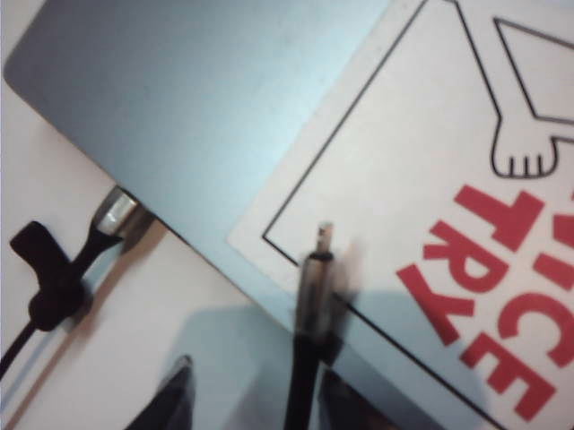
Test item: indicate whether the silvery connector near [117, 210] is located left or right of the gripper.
left
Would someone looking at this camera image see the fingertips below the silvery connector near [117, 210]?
yes
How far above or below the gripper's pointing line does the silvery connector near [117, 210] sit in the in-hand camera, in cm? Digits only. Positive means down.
-1.5
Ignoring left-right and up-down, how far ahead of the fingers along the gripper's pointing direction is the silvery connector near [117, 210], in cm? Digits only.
5.4
